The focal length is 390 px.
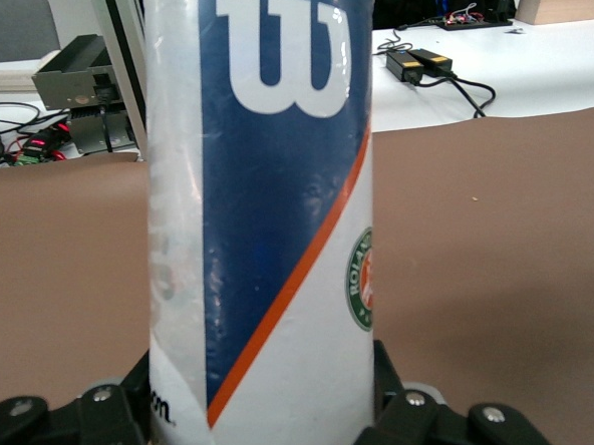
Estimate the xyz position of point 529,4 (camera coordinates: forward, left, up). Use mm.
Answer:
(1100, -660, 620)

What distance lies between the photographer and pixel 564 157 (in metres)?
0.50

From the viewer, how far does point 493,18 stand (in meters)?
1.12

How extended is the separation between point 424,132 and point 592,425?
42.1cm

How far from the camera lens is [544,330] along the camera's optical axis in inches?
11.82

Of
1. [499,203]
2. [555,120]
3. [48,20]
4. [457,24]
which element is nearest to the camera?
[499,203]

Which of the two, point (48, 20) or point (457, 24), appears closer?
point (457, 24)

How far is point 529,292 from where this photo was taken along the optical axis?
13.02 inches

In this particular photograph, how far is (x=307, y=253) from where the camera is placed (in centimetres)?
9.6

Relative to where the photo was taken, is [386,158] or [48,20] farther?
[48,20]

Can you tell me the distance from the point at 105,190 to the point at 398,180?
0.36 metres

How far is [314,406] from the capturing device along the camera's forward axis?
0.10 metres

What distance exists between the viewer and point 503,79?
0.76 m

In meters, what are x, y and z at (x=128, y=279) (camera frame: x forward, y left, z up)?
(0.365, 0.159, -0.054)

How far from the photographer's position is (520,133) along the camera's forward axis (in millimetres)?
561

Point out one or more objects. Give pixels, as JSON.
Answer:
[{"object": "clear tennis ball can", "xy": [262, 178]}]

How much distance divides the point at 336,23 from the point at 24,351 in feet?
1.13

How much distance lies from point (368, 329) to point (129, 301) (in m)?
0.29
